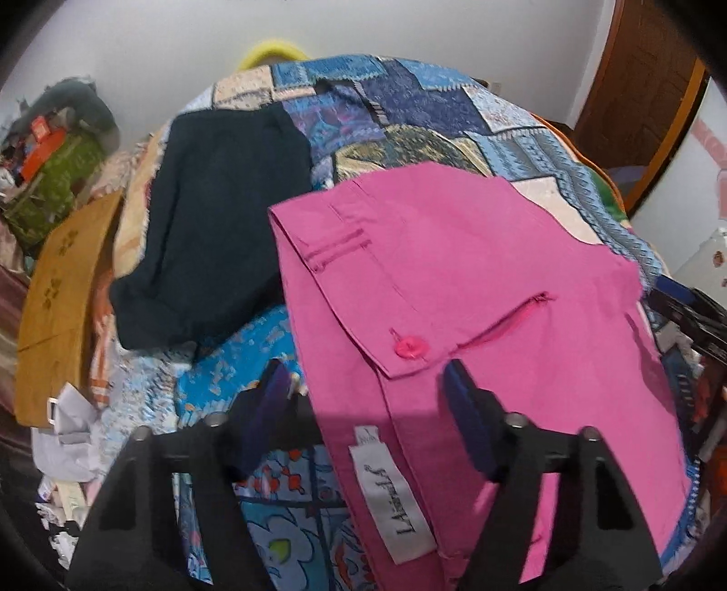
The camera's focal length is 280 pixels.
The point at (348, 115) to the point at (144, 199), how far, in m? ~0.393 metres
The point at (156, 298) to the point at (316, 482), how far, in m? ~0.240 metres
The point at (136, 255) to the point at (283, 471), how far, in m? ~0.368 metres
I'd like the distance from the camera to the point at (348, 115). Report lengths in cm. ~44.1 centimetres
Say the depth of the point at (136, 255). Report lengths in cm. ~29.7 centimetres
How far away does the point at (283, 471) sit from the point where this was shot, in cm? ~11.5 centimetres
